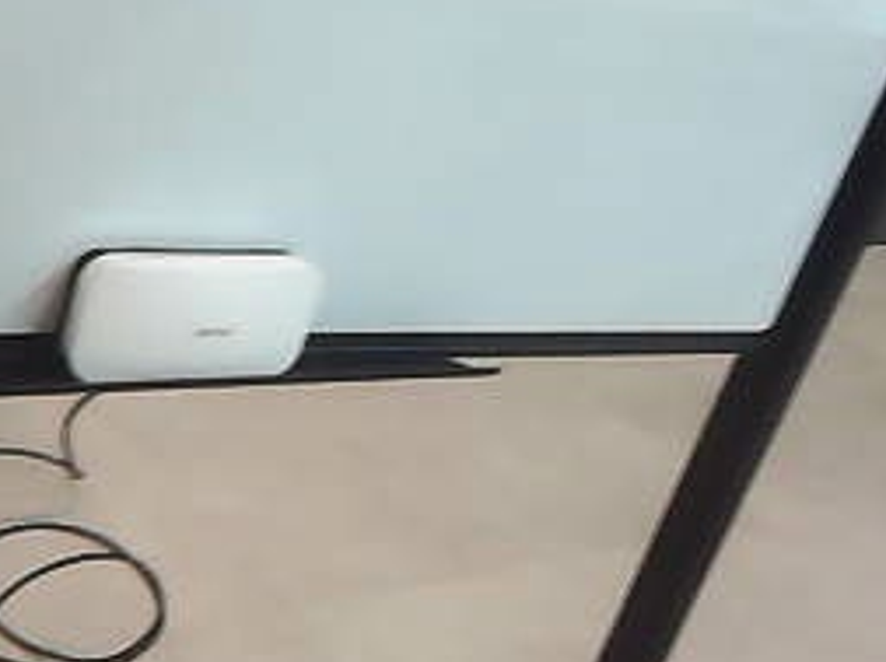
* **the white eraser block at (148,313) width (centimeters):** 6.2
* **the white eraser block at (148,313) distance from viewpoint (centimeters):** 71.7
